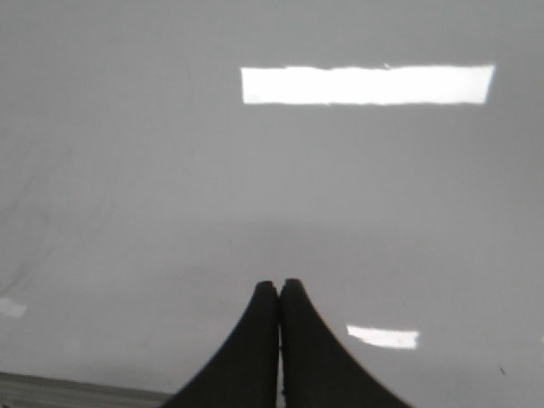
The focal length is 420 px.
[request] From where this photo was taken, how far away is pixel (516, 82)?
A) 38.6 cm
B) 9.8 cm
C) 19.4 cm
D) 76.5 cm
[reply] C
[request] What is the distance between the camera and pixel (69, 295)?
A) 31.2 cm
B) 7.1 cm
C) 19.1 cm
D) 11.7 cm
[reply] C
[request] Find the distance between pixel (443, 329) and the camera.
A) 35.8 cm
B) 17.6 cm
[reply] B
[request] I'd like the distance from the camera to pixel (279, 236).
A) 18.9 cm
B) 49.0 cm
C) 30.5 cm
D) 78.9 cm
[reply] A
[request] Is pixel (411, 364) or is pixel (145, 132) the farther one from the camera?
A) pixel (145, 132)
B) pixel (411, 364)
[reply] A
